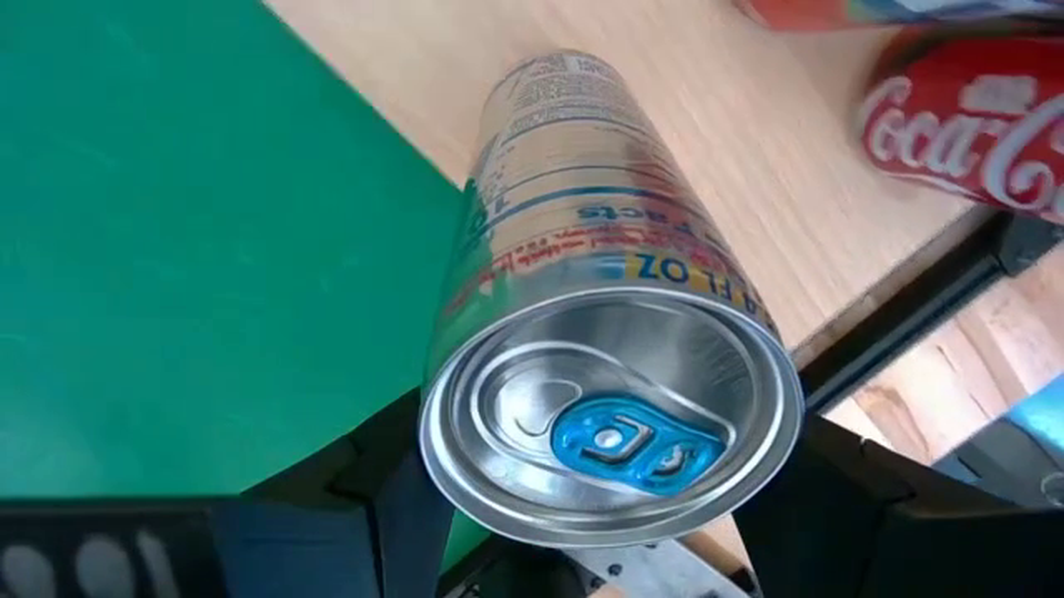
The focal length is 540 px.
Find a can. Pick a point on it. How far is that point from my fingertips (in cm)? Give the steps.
Where the fingertips would meet: at (588, 394), depth ≈ 10.9 cm
Can: at (610, 412), depth ≈ 7.1 cm
Forward = object depth − fingertip depth = 7.1 − 10.9 = -3.8 cm
Right of the fingertips ≈ -0.1 cm
Down from the fingertips ≈ -0.4 cm
Distance = √(forward² + right² + down²) = √((-3.8)² + (-0.1)² + (-0.4)²) = 3.8 cm
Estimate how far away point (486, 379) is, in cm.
7.1
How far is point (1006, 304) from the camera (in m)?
0.301
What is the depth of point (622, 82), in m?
0.172
